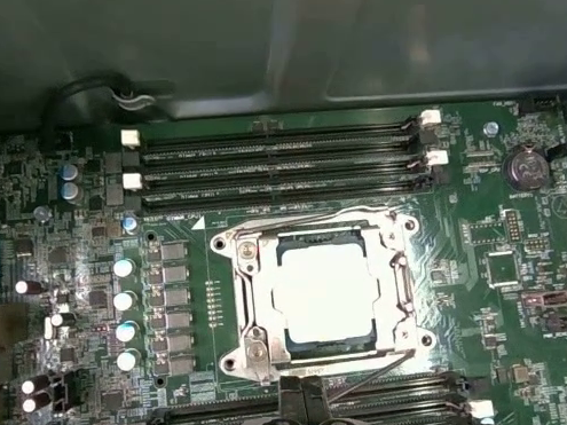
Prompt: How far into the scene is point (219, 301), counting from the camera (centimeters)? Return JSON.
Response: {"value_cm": 21.2}

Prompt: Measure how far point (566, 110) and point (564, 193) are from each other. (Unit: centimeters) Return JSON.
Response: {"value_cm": 4.4}

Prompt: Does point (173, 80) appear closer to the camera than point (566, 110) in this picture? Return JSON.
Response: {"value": true}

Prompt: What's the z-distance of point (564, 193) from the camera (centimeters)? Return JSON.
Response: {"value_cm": 24.0}

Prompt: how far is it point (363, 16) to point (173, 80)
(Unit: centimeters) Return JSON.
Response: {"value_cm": 8.5}

